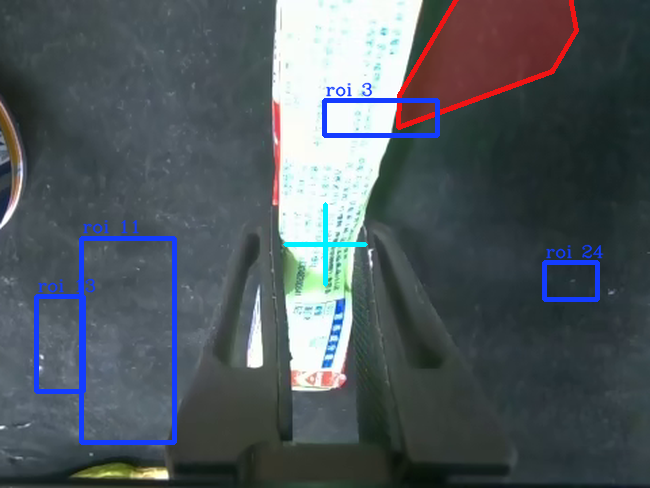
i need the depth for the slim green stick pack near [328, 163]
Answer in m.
0.103 metres
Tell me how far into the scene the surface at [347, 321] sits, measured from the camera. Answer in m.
0.132 metres
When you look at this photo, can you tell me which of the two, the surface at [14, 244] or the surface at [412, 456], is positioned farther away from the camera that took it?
the surface at [14, 244]
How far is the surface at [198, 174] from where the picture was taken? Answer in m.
0.117 metres
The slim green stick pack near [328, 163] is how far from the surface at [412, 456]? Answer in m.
0.063 metres
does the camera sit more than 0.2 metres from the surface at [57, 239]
no
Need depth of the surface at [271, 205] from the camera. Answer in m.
0.120 metres
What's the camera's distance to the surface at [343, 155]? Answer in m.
0.102 metres
